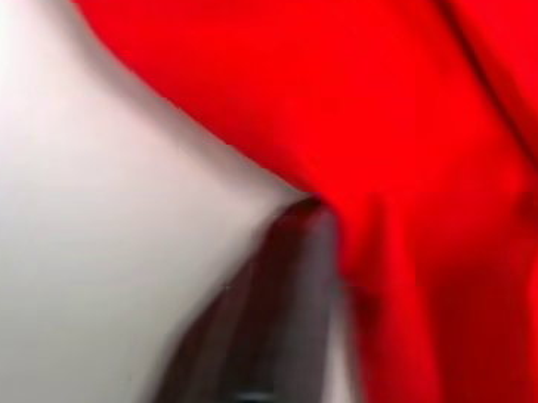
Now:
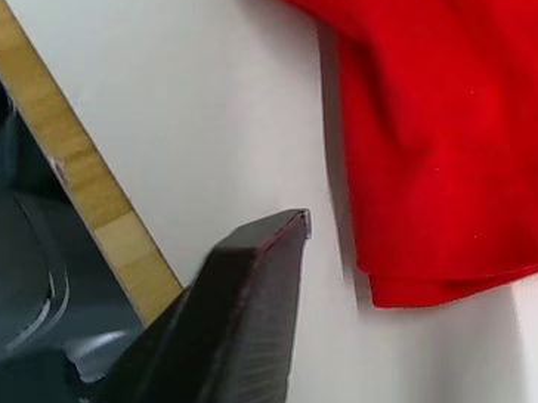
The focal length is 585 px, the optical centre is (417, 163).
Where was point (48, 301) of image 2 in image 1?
out of view
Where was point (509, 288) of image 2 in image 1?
out of view
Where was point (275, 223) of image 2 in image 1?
on the gripper
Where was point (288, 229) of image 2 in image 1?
on the gripper
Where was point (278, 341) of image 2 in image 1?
on the gripper
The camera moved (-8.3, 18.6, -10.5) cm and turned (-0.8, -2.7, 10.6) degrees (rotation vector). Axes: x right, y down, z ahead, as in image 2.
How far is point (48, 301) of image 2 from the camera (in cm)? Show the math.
Same point in image 1: out of view, so can't triangulate
Depth by eye: about 29.1 cm
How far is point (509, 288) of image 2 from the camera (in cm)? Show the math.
Same point in image 1: out of view, so can't triangulate
Depth by eye: about 11.6 cm
